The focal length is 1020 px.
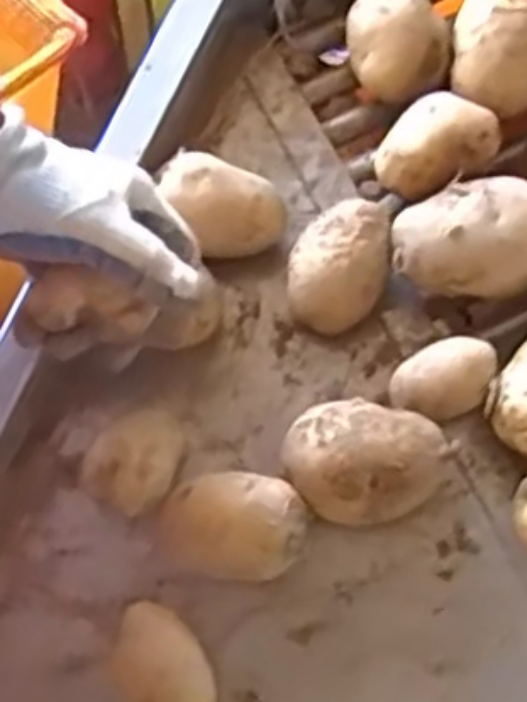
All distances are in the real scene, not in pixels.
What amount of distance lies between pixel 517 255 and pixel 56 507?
288 mm

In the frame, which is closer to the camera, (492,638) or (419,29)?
(492,638)

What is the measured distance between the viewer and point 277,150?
62.0 centimetres

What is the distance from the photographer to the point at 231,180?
56.8 centimetres

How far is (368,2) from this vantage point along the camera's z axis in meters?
0.599

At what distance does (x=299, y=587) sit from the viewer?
560 millimetres

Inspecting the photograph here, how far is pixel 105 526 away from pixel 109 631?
2.27 inches

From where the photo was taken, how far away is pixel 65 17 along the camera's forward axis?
77.3 centimetres

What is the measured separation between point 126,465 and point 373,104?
0.267 m

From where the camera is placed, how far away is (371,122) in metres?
0.624

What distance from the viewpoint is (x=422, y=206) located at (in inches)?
21.95

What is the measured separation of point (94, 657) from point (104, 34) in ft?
3.050

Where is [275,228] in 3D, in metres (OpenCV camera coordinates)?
(0.007, -0.068, 0.567)

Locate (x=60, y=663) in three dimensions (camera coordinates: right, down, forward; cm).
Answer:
(-10.8, 16.7, 54.9)

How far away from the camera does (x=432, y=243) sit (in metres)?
0.542

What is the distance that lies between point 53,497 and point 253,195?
0.200 metres

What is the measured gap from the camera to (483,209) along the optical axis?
54.4cm

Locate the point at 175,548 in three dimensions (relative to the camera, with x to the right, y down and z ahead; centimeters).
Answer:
(-4.5, 10.1, 52.5)

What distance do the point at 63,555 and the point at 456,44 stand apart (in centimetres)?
36.7
